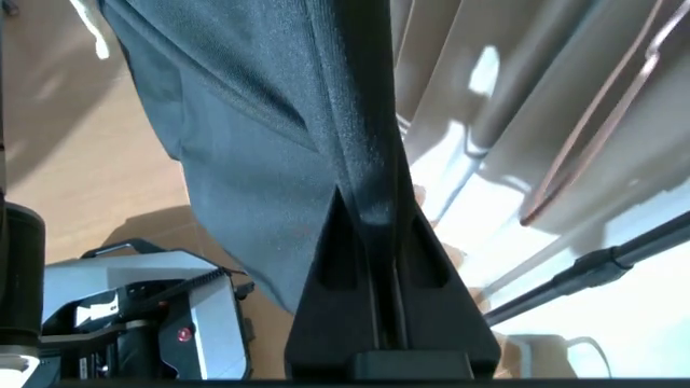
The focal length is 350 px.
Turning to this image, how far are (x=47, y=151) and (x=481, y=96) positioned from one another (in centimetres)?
154.6

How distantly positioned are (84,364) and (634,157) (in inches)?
43.47

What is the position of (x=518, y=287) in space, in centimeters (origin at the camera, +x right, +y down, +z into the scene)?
(48.5, 25.8, 95.9)

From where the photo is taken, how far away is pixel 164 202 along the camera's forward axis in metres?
1.250

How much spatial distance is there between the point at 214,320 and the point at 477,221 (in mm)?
757

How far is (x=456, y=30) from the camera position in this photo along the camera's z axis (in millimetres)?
802

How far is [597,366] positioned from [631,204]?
41.9 cm

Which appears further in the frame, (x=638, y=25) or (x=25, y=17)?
(x=25, y=17)

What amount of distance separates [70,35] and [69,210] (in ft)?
3.234

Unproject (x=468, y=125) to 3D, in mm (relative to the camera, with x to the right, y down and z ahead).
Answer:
(336, -184, 933)

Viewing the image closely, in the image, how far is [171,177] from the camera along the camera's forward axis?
4.271 feet

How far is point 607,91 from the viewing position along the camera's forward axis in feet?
1.880

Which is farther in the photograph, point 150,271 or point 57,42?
point 57,42

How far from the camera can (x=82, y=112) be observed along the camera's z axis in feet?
4.657

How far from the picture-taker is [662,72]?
488mm

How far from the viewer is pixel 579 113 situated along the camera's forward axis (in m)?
0.627

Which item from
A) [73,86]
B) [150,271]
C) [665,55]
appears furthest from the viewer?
[73,86]

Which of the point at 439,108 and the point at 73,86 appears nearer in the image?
the point at 439,108

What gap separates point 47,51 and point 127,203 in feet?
3.164

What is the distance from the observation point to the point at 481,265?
3.378 ft

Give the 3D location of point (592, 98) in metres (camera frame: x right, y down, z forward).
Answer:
(0.432, -0.165, 0.597)

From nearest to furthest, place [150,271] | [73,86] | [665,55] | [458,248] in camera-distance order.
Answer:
[665,55], [150,271], [458,248], [73,86]

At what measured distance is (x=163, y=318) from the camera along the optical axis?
85.0 cm
